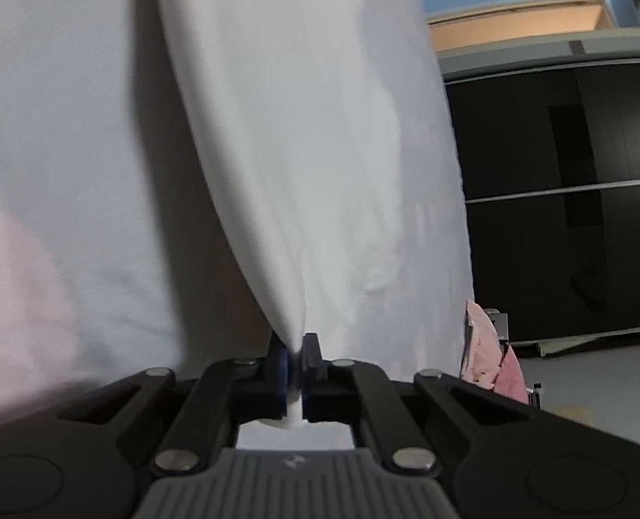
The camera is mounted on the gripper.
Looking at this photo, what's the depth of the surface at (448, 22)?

312.2 cm

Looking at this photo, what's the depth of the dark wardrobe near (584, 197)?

197.9 cm

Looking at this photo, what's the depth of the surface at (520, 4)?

277.0 cm

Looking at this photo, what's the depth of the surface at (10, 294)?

7.6 cm

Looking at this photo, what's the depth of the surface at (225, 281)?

15.6 cm

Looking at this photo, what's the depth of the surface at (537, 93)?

200.0 cm

